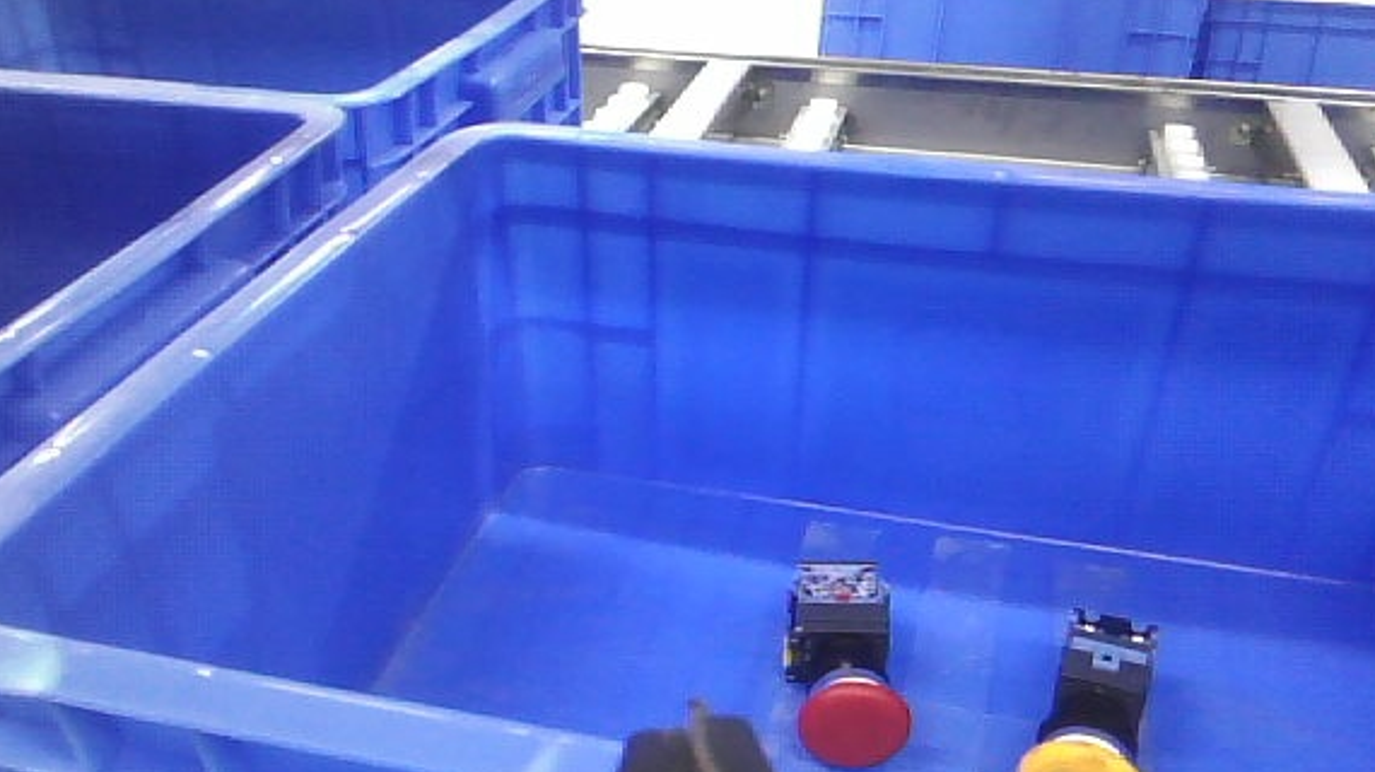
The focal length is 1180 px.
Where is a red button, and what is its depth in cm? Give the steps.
Location: (855, 720)
Edges: (799, 721), (910, 721)
Size in pixels = 910 - 799 = 111 px
Real size ~ 3.5 cm
Depth = focal length * real size / size in pixels = 1180 * 3.5 / 111 = 37.2 cm
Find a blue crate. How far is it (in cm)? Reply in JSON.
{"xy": [920, 3], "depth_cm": 108.3}
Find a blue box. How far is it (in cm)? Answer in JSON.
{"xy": [334, 20], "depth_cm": 73.9}
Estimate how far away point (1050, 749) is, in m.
0.356
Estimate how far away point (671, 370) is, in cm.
48.3
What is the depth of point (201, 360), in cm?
30.4
